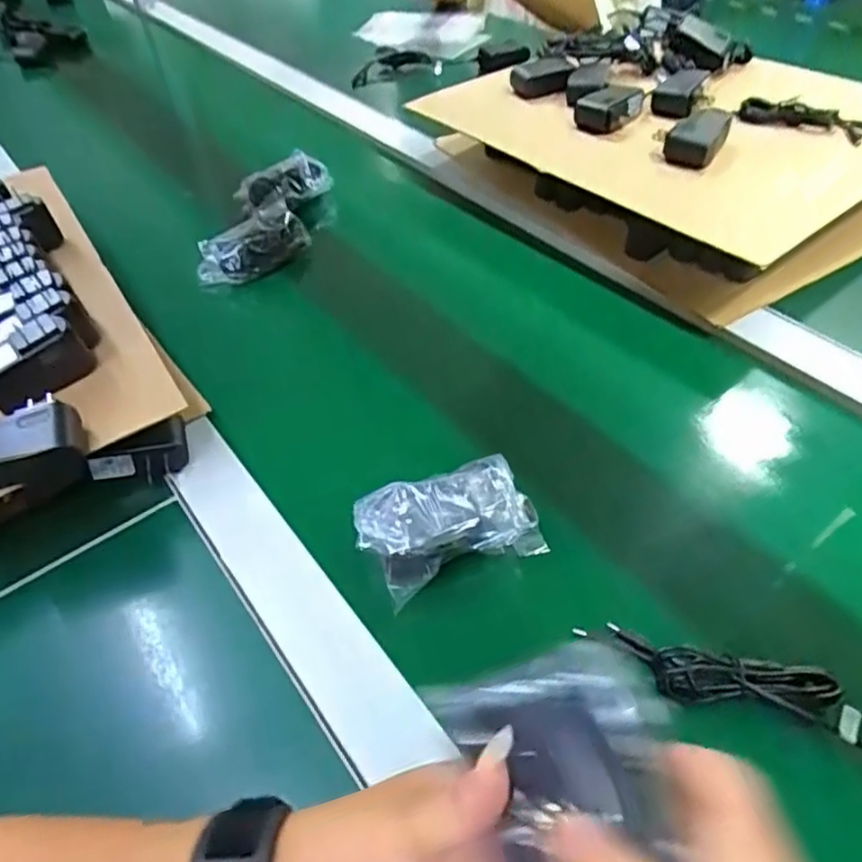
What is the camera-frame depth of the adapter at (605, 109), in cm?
71.5
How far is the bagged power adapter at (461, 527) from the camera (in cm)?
45.8
